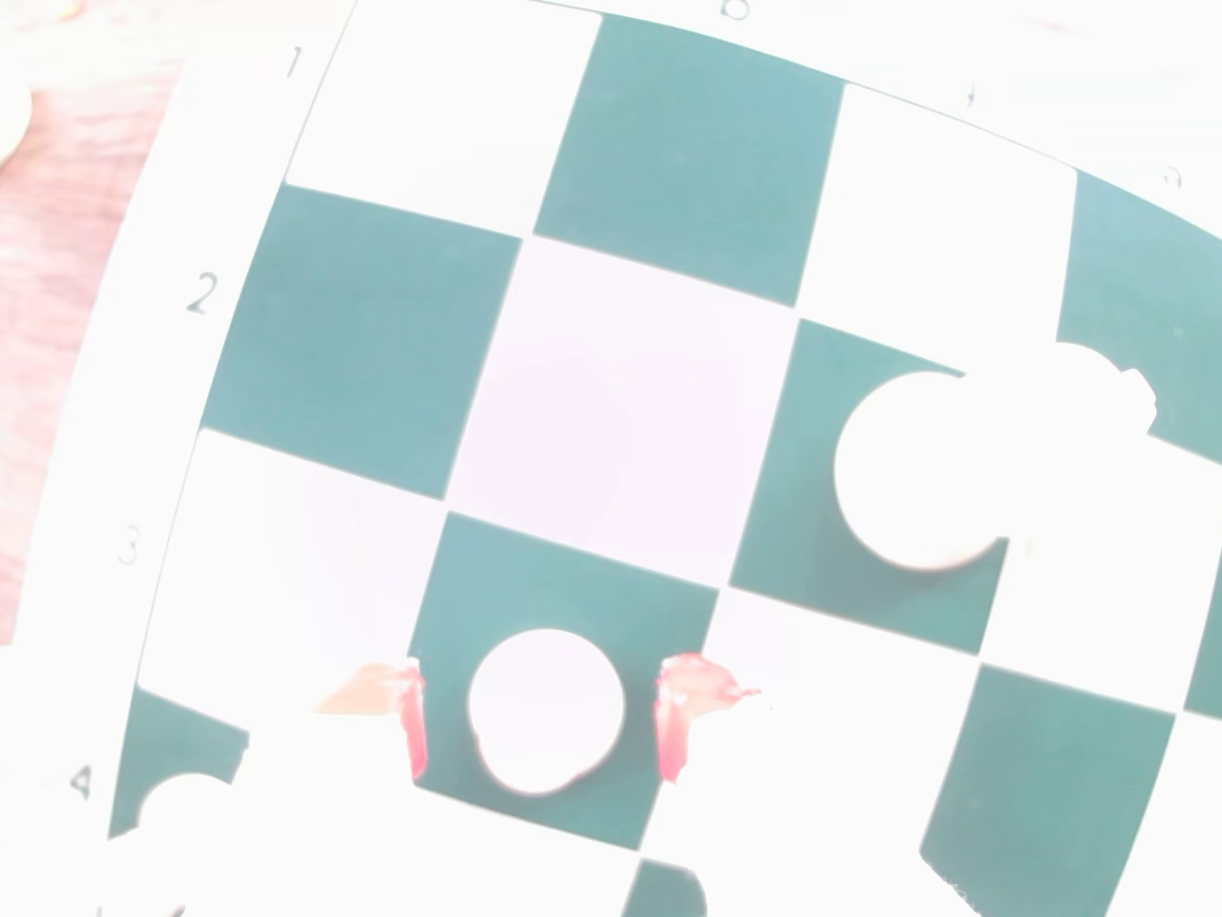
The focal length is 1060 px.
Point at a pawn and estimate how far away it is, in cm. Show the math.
Location: (546, 709)
Edges: (477, 747), (614, 667)
Size in the image = sqrt((614 - 477)^2 + (747 - 667)^2) = 159 px
Actual size: about 2.0 cm
Distance = focal length * actual size / size in the image = 1060 * 2.0 / 159 = 13.3 cm
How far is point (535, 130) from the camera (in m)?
0.142
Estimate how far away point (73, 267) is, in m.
0.145
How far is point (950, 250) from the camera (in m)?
0.138
